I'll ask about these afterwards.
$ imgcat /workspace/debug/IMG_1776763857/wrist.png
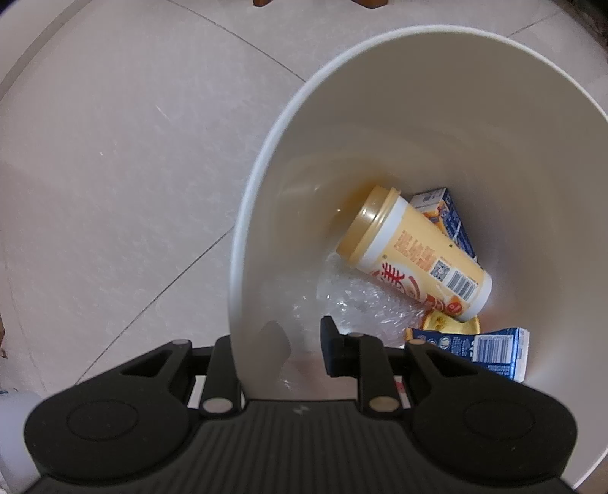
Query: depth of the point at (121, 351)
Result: 37.7 cm
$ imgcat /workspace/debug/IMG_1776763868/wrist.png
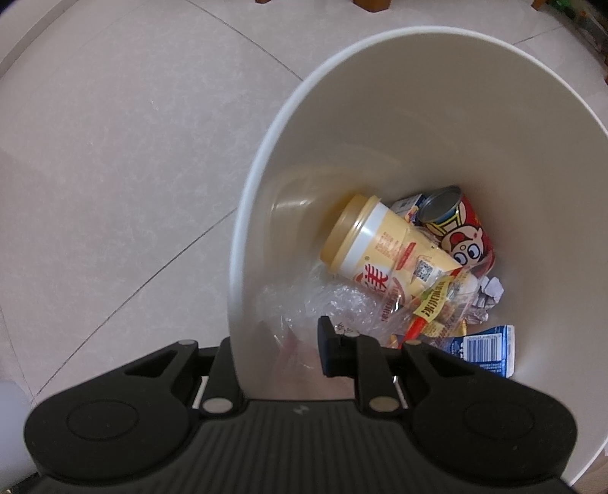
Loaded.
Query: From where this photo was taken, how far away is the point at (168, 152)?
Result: 40.3 cm
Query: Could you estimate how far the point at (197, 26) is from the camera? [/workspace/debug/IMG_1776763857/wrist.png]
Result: 48.0 cm
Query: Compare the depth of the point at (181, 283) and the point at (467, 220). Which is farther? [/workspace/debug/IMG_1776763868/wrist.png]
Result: The point at (181, 283)
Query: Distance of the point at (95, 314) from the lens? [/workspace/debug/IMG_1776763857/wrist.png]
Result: 39.0 cm
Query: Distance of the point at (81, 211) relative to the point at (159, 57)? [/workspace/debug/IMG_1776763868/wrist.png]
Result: 36.9 cm
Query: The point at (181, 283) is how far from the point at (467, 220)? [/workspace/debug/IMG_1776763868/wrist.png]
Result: 34.9 cm
